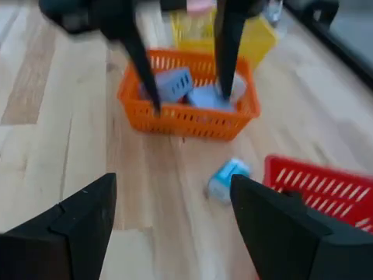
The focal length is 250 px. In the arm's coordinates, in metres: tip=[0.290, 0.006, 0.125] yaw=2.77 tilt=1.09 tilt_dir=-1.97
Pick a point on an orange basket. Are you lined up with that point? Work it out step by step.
Orange basket: at (185, 109)
Spot straight below the gripper: (154, 274)
Gap right in the picture ≈ 0.031 m
Gap up in the picture ≈ 0.149 m
Picture right, in the arm's axes = (cos(yaw), sin(yaw)) = (cos(2.77), sin(2.77)) = (-0.932, 0.363)
Picture up, in the arm's axes = (-sin(yaw), cos(yaw)) = (-0.363, -0.932)
Move = gap right × picture right + gap up × picture up = 0.031 × (-0.932, 0.363) + 0.149 × (-0.363, -0.932) = (-0.083, -0.128) m
Goal = tip + move = (0.290, 0.006) + (-0.083, -0.128) = (0.207, -0.122) m
Length of the move = √((-0.083)² + (-0.128)²) = 0.153 m
Lined up (within 0.02 m)? 0.153 ≥ 0.02, so no
